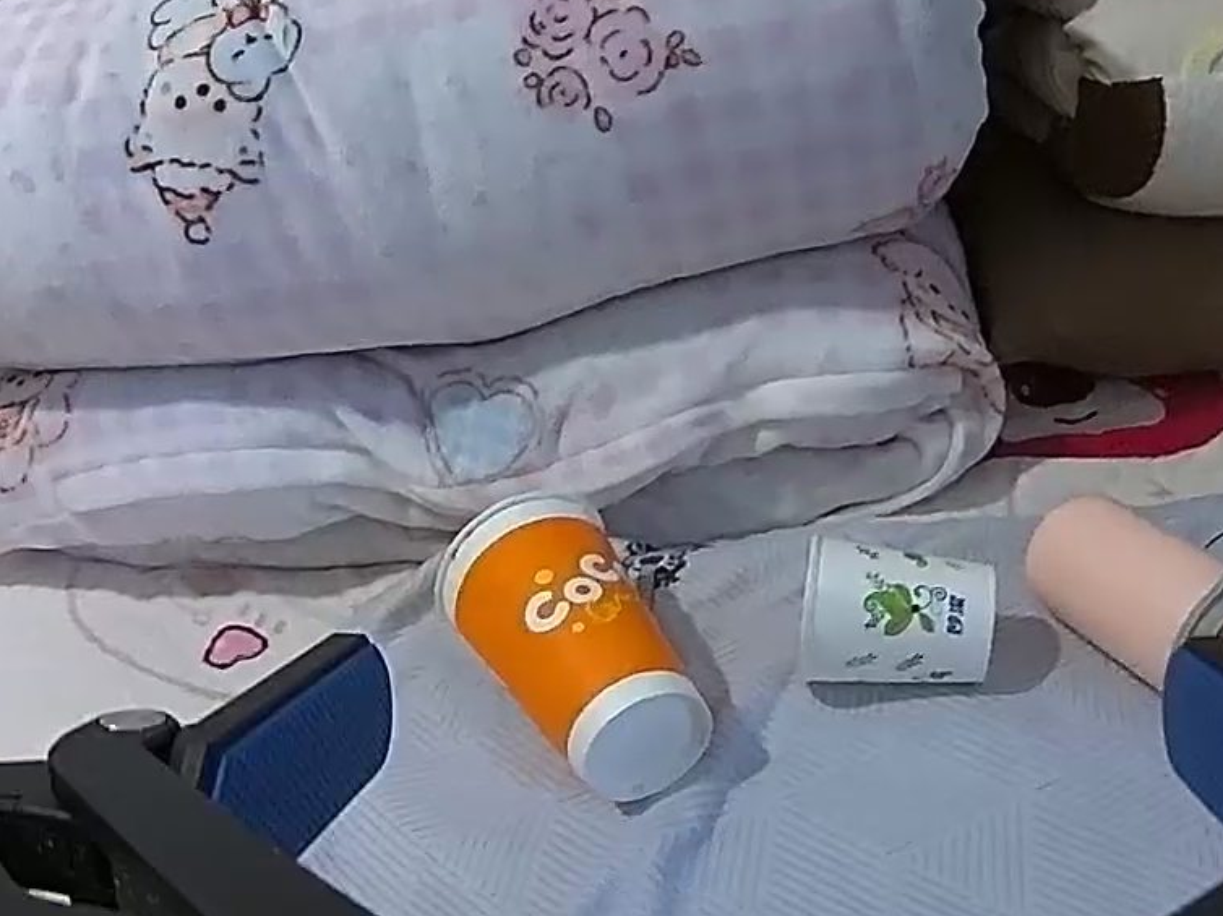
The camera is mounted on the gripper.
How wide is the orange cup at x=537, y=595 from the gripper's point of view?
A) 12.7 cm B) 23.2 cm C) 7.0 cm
C

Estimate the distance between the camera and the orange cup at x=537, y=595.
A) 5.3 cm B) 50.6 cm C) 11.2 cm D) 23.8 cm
B

